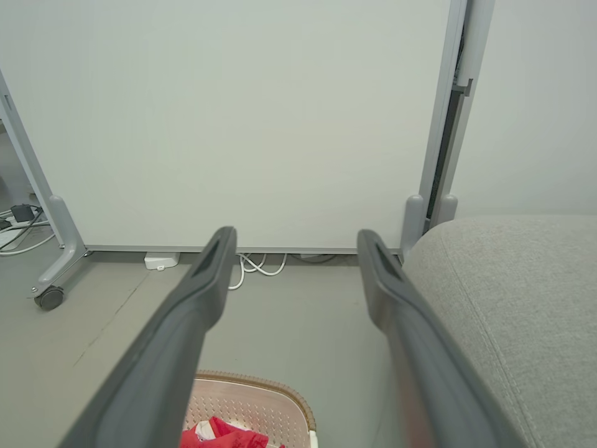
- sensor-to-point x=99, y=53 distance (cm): 62
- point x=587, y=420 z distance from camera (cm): 20
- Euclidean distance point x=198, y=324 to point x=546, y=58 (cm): 78
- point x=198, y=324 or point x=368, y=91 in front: point x=198, y=324
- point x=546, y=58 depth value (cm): 56
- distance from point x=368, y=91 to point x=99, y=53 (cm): 57
